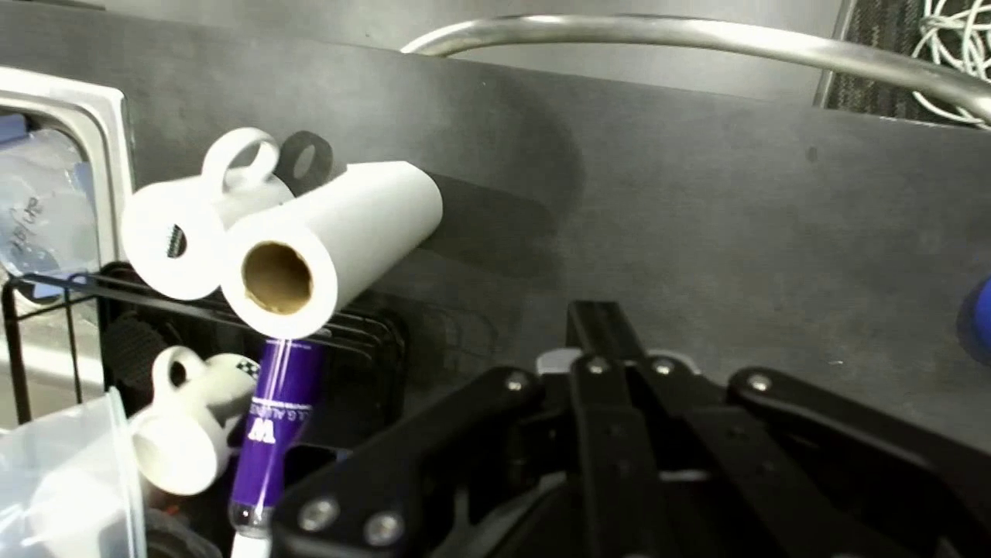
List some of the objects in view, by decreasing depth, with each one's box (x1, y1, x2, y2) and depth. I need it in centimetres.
1. metal sink: [0, 67, 133, 430], 50.8 cm
2. black wire dish rack: [0, 262, 408, 552], 49.1 cm
3. metal rail: [401, 15, 991, 122], 46.1 cm
4. purple bottle: [228, 339, 323, 541], 43.6 cm
5. white mug: [130, 346, 259, 495], 43.1 cm
6. white paper towel roll: [121, 128, 293, 300], 40.5 cm
7. white paper towel roll: [221, 161, 443, 339], 30.3 cm

